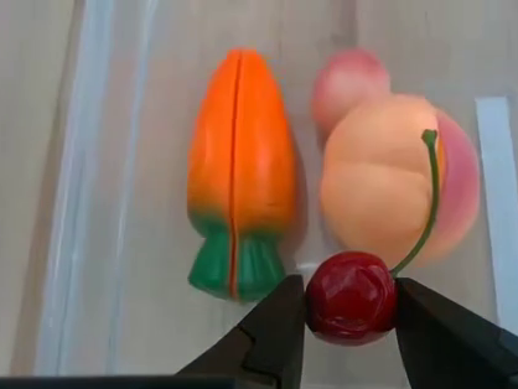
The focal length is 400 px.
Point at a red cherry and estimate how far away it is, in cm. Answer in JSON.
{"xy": [351, 291], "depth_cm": 10.0}
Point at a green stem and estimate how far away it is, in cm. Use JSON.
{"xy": [431, 134], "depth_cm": 11.5}
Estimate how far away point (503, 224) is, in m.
0.152
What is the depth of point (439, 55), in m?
0.168
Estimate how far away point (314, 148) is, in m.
0.166
